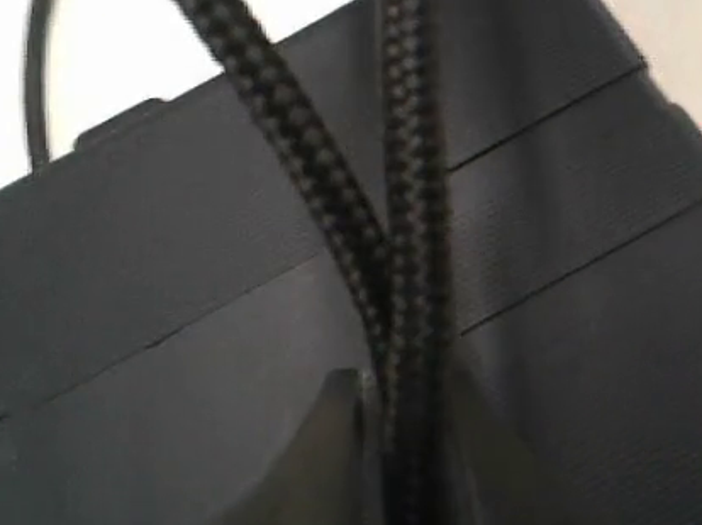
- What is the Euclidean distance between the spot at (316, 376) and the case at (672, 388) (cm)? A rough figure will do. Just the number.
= 8
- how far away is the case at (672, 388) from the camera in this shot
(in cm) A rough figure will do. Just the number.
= 18
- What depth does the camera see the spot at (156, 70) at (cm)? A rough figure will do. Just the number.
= 30
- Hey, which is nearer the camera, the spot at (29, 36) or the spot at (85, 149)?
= spot at (85, 149)
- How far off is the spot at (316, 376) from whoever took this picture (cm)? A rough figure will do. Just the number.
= 20
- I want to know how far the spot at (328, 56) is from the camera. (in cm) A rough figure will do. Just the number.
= 22
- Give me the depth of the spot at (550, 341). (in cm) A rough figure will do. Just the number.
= 18
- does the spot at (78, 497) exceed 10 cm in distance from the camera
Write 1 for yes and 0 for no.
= 1
